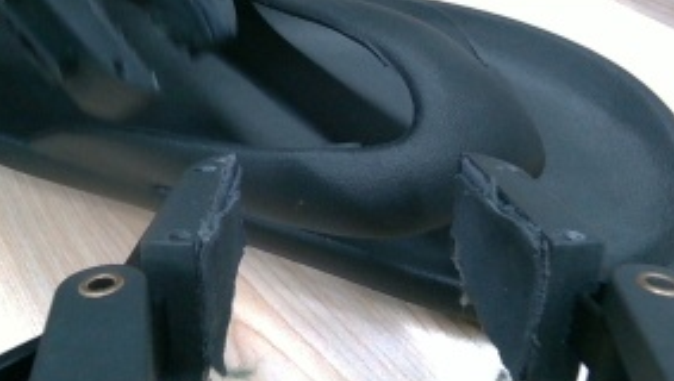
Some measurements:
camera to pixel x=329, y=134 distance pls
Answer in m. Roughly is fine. ~0.16 m
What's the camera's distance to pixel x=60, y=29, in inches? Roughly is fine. ~4 in
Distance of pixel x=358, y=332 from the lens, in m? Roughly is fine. ~0.17 m
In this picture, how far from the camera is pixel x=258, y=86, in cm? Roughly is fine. ~17 cm
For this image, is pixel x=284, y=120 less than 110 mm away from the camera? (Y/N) N
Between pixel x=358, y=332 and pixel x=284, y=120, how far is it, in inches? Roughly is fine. ~3 in
